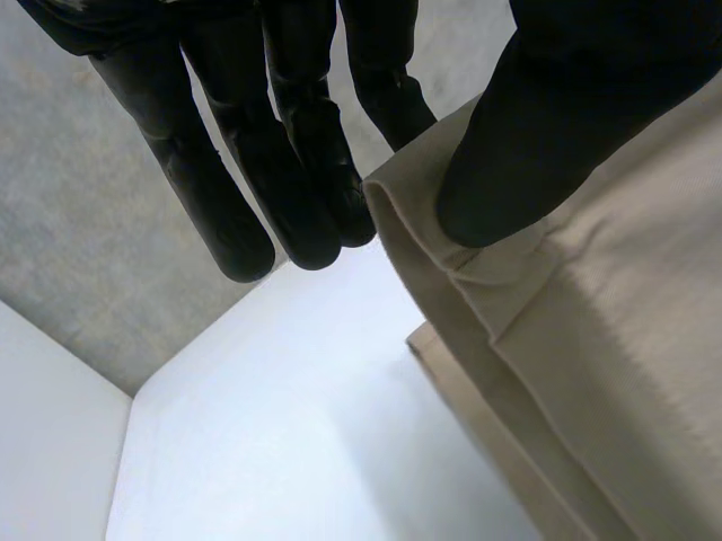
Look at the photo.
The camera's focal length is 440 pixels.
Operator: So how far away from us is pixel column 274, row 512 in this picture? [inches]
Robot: 13.9 inches
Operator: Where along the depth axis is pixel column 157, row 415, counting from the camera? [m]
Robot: 0.630 metres
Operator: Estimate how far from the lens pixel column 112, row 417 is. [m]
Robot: 0.659 metres
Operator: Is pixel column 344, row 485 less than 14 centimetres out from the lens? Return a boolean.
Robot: false
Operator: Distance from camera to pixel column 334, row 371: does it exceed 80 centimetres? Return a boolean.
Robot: false
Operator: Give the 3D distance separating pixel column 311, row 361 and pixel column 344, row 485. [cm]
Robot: 17.4 centimetres
